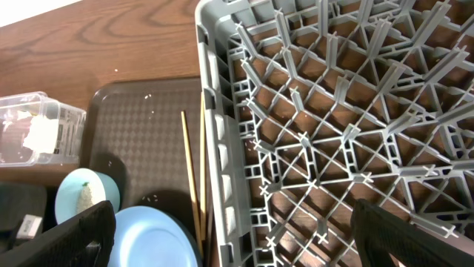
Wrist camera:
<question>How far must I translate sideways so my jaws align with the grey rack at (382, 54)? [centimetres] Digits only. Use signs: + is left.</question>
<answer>-19.6</answer>
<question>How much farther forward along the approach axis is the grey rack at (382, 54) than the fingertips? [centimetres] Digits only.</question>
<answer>26.2</answer>
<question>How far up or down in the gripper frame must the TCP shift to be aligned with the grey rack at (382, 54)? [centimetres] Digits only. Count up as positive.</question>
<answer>3.3</answer>
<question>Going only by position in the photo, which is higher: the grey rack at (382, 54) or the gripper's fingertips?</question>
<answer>The grey rack at (382, 54)</answer>
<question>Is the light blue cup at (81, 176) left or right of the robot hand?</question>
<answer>left</answer>
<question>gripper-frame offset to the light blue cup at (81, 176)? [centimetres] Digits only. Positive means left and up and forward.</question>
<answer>[27.7, -18.0, 28.3]</answer>
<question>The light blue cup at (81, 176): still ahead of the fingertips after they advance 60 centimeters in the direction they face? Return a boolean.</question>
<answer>False</answer>
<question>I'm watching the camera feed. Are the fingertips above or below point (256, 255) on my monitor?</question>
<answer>Above</answer>
